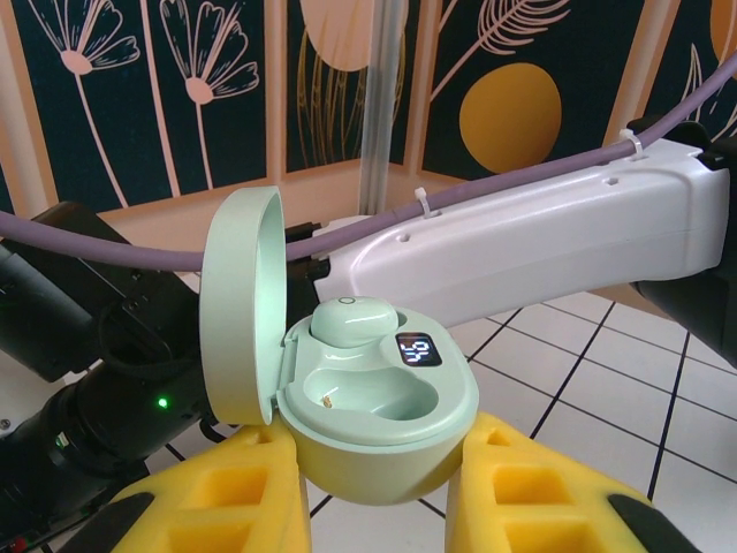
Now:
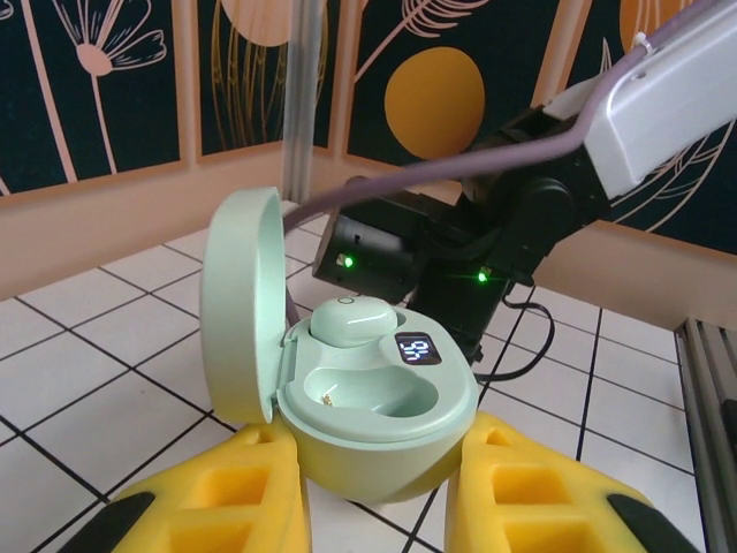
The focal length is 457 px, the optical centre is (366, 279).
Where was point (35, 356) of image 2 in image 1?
hidden
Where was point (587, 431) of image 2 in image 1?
[667, 452]
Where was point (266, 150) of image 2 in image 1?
[345, 167]
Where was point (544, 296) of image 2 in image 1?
[624, 313]
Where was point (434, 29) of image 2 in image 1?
[510, 46]
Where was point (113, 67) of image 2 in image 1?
[214, 96]
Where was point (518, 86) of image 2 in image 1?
[597, 99]
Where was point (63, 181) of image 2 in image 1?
[169, 196]
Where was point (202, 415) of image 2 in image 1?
hidden
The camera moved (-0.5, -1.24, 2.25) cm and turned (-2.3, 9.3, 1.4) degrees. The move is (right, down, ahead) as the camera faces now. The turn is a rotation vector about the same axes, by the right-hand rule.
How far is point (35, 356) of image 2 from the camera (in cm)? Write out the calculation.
In image 1: hidden, so can't triangulate
Estimated depth ≈ 43.4 cm
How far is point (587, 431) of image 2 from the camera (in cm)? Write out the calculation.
In image 1: (667, 452)
Lens distortion: small
Without the rotation = (667, 452) rotated by (2.3, -9.3, -1.4) degrees = (570, 412)
Parallax in y = 412 - 431 = -19 px
Pixels from centre = 412 - 279 = 133 px
Depth = (focal length * move down - pixels from centre * move ahead) / parallax = (457 * (-1.24) - 133 * 2.25) / (-19) = (-566.68 - 299.25) / (-19) = -865.93 / (-19) = 45.6 cm
